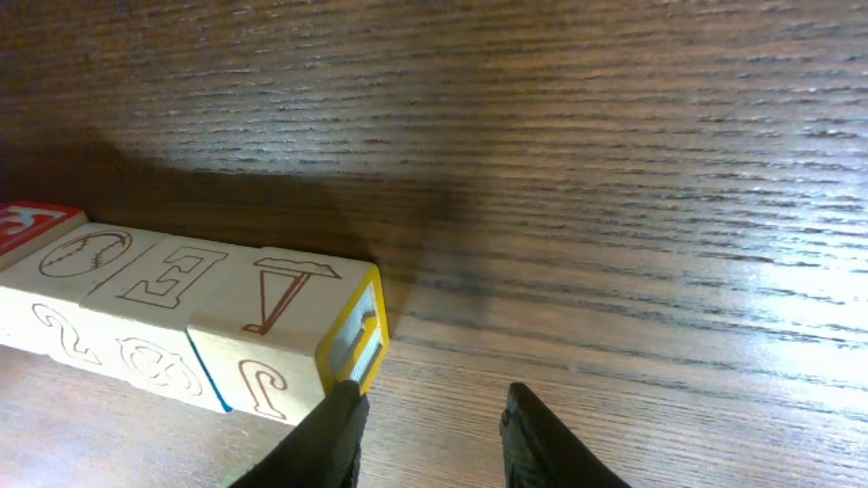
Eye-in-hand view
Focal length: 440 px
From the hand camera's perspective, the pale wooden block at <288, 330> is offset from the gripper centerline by 0.7 in up.
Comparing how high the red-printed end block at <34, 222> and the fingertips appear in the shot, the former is higher.
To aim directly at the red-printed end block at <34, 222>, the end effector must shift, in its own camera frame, up.
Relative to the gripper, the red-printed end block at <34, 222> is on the left.
